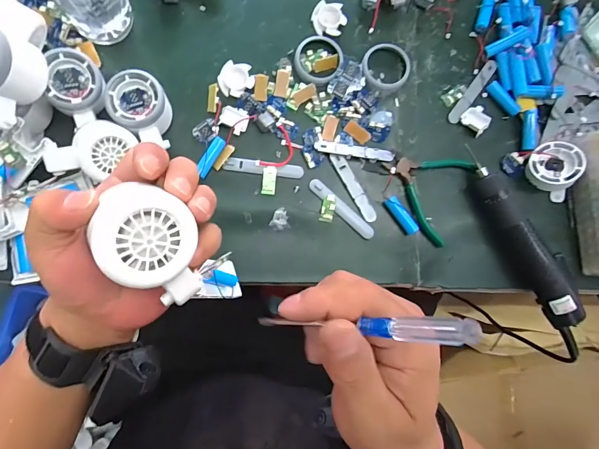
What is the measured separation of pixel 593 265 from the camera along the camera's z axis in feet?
1.47

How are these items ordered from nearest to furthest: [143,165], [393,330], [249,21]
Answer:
[393,330] < [143,165] < [249,21]

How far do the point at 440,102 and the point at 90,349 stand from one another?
454mm

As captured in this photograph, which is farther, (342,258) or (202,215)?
(342,258)

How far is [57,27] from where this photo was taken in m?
0.39

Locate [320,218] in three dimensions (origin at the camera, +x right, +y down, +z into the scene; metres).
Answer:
(0.024, -0.007, 0.428)

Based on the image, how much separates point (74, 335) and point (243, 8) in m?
0.40

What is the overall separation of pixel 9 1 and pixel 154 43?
0.14 metres

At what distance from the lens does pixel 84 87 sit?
361 mm

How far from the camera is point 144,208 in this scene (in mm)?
200

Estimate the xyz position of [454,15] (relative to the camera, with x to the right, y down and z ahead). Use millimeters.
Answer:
(194, -262, 466)

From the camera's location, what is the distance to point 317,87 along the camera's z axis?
17.28 inches

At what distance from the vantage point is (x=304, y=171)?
43.1 centimetres

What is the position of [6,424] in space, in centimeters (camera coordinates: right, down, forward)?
(-21.0, 14.3, 25.1)

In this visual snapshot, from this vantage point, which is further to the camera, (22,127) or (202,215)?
(22,127)

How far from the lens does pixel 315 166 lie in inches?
17.02

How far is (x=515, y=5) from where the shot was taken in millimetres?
461

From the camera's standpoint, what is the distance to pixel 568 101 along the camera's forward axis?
46.7 centimetres

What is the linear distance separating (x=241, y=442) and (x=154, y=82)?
0.35 metres

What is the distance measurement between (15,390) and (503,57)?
59.8 cm

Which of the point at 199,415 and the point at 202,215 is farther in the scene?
the point at 199,415

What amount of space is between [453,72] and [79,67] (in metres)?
0.43

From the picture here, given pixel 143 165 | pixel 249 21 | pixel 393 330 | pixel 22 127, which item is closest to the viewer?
pixel 393 330
